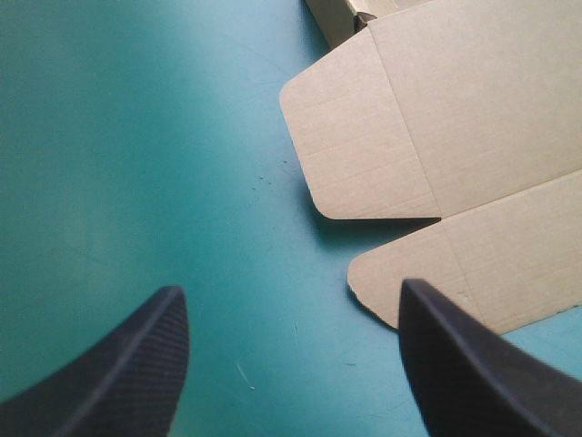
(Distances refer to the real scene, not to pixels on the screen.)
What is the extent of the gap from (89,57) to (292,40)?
0.24 metres

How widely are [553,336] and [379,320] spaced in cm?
12.7

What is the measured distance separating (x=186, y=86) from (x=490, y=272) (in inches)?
13.93

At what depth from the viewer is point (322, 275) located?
38.0 cm

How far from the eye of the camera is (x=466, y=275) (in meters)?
0.35

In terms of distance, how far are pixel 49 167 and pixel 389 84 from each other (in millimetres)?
343

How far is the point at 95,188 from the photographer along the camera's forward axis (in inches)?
17.43

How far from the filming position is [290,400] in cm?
33.7

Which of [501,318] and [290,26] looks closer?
[501,318]

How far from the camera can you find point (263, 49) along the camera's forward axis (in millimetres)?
511

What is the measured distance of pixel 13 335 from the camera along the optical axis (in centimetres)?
38.2

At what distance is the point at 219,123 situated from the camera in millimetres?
468

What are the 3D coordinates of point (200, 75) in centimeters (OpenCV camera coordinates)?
(-9.7, -13.5, 50.2)

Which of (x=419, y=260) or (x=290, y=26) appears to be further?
(x=290, y=26)

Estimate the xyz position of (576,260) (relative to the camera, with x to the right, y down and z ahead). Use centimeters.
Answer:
(22.4, 5.0, 35.2)

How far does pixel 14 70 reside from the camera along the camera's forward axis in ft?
1.74

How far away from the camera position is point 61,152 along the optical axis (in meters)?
0.47

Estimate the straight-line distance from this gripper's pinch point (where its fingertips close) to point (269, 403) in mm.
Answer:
251

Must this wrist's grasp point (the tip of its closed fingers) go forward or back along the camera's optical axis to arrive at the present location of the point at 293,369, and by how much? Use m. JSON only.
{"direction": "forward", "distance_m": 0.228}

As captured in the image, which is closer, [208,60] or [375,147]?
[375,147]

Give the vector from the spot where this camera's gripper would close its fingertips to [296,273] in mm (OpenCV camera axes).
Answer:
(7, 35, 263)

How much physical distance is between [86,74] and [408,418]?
0.47 metres

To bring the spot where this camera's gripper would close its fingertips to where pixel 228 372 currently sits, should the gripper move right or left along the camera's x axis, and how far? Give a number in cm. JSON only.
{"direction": "left", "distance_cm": 4.7}

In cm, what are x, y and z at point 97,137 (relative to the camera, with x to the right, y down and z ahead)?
(-19.8, -6.2, 47.3)

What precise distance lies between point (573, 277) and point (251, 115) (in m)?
0.32
